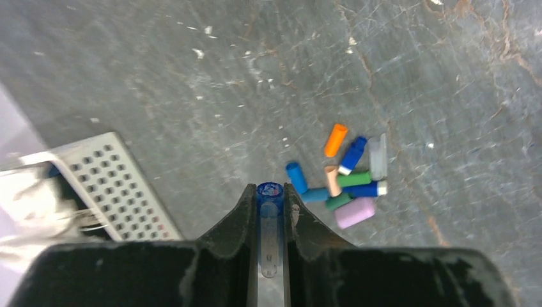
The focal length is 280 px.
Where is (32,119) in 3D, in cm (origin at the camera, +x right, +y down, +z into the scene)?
(-36.7, -5.2, 41.3)

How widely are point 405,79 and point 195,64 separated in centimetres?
19.2

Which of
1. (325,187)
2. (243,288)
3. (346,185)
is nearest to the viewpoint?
(243,288)

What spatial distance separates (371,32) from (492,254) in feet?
0.801

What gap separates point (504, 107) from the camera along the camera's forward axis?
0.204 m

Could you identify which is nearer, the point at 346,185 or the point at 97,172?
the point at 346,185

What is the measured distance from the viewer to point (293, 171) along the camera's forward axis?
0.923 feet

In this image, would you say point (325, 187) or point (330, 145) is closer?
point (330, 145)

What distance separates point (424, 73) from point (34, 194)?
462 millimetres

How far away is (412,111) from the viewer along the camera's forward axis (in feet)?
0.744

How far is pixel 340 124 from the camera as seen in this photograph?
0.832 ft

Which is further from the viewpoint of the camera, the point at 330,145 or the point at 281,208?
the point at 330,145

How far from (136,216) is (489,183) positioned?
1.300 ft

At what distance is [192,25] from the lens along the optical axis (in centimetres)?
25.4

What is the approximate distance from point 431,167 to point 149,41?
296mm

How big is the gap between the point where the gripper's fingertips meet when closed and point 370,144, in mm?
133

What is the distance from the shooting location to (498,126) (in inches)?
8.31

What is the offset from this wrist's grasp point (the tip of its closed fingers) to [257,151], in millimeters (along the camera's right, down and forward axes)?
(-18, -22, 152)

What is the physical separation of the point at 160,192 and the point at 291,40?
0.285m

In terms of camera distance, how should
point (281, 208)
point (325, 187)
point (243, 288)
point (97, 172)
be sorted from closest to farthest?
point (243, 288) < point (281, 208) < point (325, 187) < point (97, 172)

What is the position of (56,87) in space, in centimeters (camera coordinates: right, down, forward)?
(-28.8, -8.7, 36.0)

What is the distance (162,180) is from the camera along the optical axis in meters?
0.380

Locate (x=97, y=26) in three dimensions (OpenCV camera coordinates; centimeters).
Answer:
(-18.8, -13.5, 28.9)

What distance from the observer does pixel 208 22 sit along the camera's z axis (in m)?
0.247

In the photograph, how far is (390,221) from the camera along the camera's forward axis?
0.947 feet

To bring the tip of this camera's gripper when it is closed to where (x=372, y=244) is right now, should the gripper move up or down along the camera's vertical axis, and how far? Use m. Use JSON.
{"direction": "down", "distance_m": 0.083}

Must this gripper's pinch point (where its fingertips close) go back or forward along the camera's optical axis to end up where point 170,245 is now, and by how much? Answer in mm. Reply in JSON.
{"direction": "back", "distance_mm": 114}
